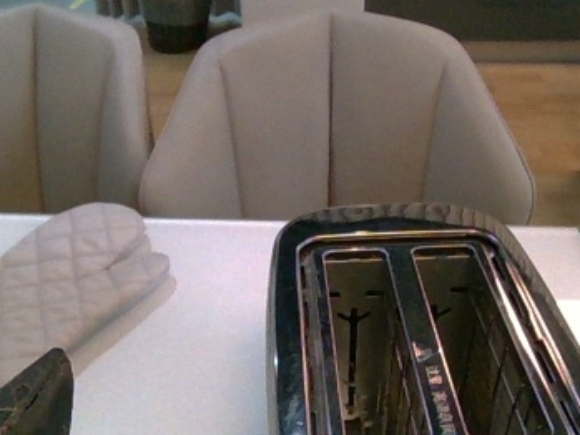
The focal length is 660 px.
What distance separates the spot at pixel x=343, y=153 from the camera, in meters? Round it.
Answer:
approx. 0.91m
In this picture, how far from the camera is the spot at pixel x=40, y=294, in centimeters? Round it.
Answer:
approx. 62cm
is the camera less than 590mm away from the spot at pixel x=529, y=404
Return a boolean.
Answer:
true
